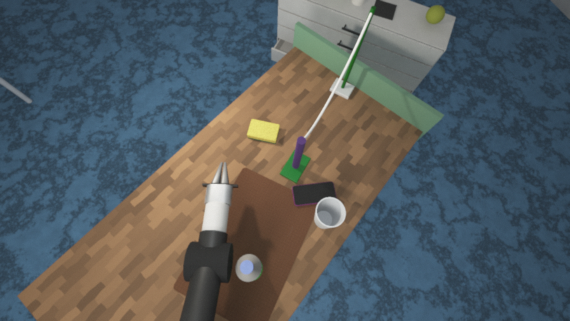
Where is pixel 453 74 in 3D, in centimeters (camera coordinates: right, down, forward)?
(118.4, -60.0, 191.5)

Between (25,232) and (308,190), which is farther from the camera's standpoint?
(25,232)

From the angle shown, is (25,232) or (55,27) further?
(55,27)

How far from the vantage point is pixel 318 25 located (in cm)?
147.5

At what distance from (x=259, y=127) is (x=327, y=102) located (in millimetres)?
255

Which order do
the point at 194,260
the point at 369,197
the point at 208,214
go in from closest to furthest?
the point at 194,260
the point at 208,214
the point at 369,197

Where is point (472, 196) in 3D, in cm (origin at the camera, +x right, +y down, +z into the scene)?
(108.4, 20.7, 157.5)

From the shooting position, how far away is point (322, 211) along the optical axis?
880 mm

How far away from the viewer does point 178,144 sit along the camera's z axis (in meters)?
1.60

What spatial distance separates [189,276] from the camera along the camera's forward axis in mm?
644

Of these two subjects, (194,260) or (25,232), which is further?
(25,232)

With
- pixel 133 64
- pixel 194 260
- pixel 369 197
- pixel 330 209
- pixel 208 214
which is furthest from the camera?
pixel 133 64

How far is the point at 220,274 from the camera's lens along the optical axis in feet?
2.11

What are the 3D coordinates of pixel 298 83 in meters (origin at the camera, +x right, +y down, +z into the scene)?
(0.054, -0.304, 1.076)

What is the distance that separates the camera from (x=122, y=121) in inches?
64.75

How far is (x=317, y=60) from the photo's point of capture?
3.673ft

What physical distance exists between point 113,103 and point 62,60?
1.697ft

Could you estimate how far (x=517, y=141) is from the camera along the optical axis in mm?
1733

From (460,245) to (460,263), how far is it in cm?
9.6

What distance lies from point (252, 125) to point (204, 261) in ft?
1.59

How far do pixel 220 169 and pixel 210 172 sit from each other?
0.456ft

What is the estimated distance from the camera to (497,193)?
1.59 m

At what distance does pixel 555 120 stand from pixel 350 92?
1.71 metres
